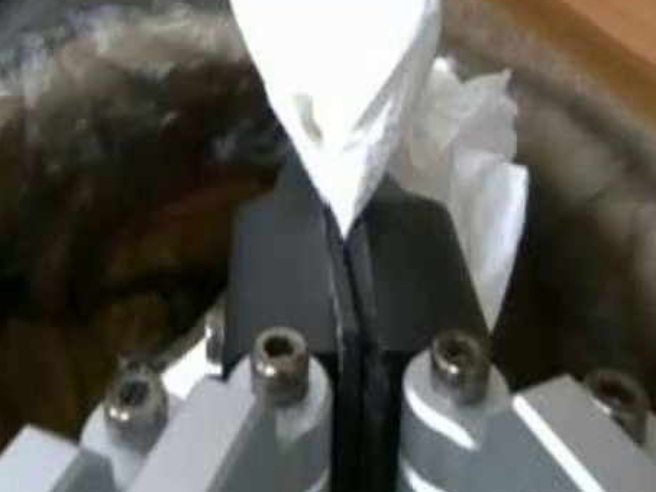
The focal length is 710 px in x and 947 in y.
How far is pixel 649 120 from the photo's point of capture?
0.54m

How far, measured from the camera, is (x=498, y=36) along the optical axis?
59.1 centimetres

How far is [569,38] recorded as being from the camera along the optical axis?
0.56 meters

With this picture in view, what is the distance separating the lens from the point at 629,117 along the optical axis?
21.88 inches

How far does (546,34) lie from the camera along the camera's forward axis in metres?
0.57
